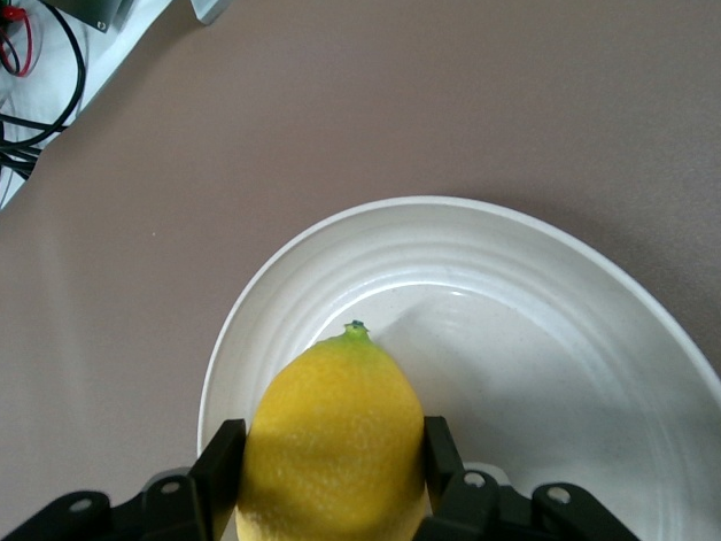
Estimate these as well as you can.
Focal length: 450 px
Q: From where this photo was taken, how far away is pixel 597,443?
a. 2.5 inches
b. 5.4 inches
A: b
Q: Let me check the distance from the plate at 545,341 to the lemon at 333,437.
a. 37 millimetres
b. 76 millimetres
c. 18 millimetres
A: b
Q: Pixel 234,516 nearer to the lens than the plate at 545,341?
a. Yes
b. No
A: b
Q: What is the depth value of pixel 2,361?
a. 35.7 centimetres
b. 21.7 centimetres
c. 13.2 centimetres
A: a
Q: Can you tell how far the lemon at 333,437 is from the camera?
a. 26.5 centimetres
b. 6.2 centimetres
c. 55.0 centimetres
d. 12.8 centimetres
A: d
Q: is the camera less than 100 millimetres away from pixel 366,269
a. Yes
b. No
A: b
